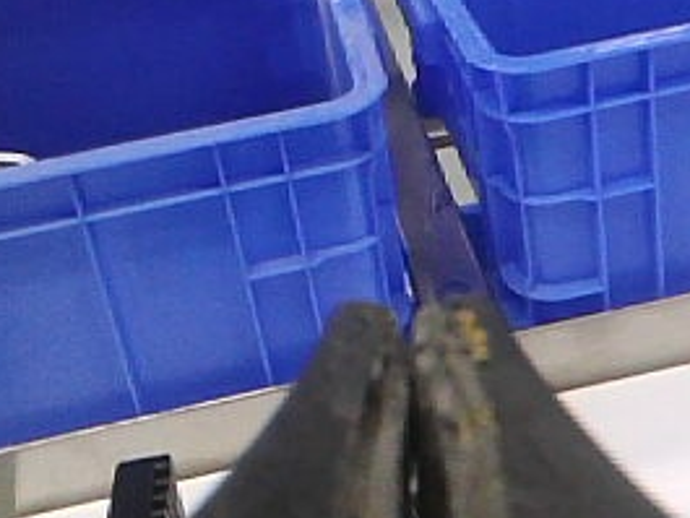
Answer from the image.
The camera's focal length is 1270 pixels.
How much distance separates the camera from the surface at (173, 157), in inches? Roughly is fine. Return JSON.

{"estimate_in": 22}

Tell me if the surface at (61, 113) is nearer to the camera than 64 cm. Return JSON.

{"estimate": false}

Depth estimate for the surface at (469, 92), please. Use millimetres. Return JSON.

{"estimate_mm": 617}

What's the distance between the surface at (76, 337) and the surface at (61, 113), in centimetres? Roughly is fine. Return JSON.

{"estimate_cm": 30}

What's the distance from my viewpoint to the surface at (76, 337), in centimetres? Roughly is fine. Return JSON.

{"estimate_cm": 62}

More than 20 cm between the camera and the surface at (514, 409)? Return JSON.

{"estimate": false}

